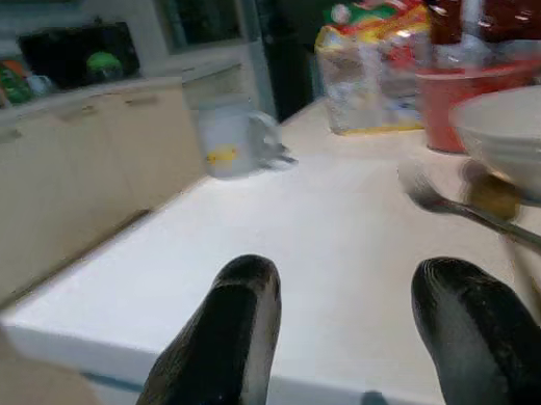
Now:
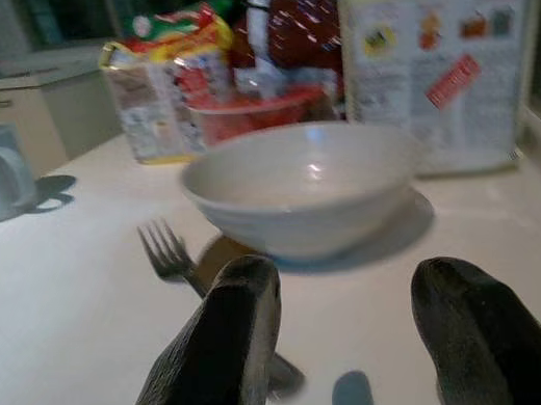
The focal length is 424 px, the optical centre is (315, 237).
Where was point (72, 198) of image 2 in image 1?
[295, 160]
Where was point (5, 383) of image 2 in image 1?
[352, 270]
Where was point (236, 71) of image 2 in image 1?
[439, 47]
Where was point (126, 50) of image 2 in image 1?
[337, 32]
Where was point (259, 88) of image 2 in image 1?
[460, 63]
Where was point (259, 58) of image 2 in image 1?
[466, 34]
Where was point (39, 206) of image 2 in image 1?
[271, 164]
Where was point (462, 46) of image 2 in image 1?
out of view
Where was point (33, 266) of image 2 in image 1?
[304, 203]
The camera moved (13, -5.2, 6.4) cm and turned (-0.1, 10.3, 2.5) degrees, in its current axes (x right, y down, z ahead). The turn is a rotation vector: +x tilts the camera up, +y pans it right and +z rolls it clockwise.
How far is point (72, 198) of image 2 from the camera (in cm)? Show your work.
Same point in image 1: (295, 160)
Lens distortion: small
Corrected for the turn = (295, 160) rotated by (0.1, -10.3, -2.5) degrees = (214, 160)
Disparity in x = 214 - 72 = 142 px
Pixels from centre = 214 - 315 = -101 px
Depth = (focal length · move right - pixels from centre · move ahead) / disparity = (424 · 13 - (-101) · 6.4) / 142 = (5512 - (-646.4)) / 142 = 6158.4 / 142 = 43.4 cm
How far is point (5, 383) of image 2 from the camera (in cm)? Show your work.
Same point in image 1: (352, 270)
Lens distortion: small
Corrected for the turn = (352, 270) rotated by (0.1, -10.3, -2.5) degrees = (277, 269)
Disparity in x = 277 - 5 = 272 px
Pixels from centre = 277 - 315 = -38 px
Depth = (focal length · move right - pixels from centre · move ahead) / disparity = (424 · 13 - (-38) · 6.4) / 272 = (5512 - (-243.2)) / 272 = 5755.2 / 272 = 21.2 cm
